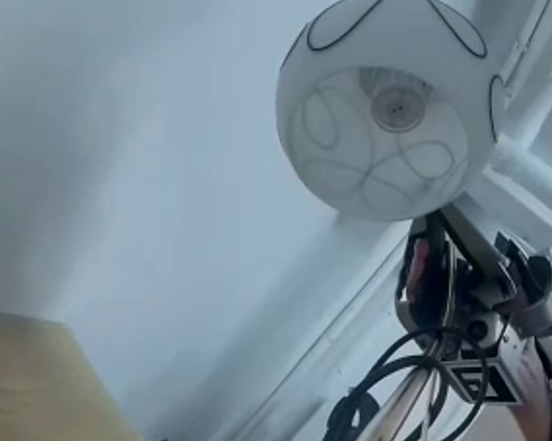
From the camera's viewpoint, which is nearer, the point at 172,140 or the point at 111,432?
the point at 111,432

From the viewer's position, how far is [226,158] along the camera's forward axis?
753mm

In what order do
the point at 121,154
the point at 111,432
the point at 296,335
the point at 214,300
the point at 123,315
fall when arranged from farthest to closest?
the point at 296,335 → the point at 214,300 → the point at 123,315 → the point at 121,154 → the point at 111,432

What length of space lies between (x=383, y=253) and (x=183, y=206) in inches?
34.65

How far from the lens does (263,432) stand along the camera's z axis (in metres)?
1.00

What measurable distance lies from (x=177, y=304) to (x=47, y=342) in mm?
416

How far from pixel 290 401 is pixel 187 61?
116.1cm

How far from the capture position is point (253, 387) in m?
1.11

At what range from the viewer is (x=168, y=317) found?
0.87m

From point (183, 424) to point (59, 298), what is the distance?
3.649 ft

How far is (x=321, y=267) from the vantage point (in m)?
1.45

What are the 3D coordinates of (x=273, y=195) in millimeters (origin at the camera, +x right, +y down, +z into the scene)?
(-10, -82, 976)

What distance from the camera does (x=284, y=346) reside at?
47.71 inches

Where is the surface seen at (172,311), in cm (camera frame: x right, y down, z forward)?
(-32.9, 27.0, 86.9)

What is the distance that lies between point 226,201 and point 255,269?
0.40m

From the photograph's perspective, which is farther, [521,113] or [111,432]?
[521,113]

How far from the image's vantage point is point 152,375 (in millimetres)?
932

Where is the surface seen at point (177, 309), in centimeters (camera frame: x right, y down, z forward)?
(-31.7, 27.0, 88.8)

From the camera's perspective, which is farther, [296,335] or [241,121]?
[296,335]

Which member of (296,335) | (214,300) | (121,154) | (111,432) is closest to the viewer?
(111,432)

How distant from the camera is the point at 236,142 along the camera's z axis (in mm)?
751

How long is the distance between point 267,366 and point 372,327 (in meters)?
0.50

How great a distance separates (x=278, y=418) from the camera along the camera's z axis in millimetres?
1016
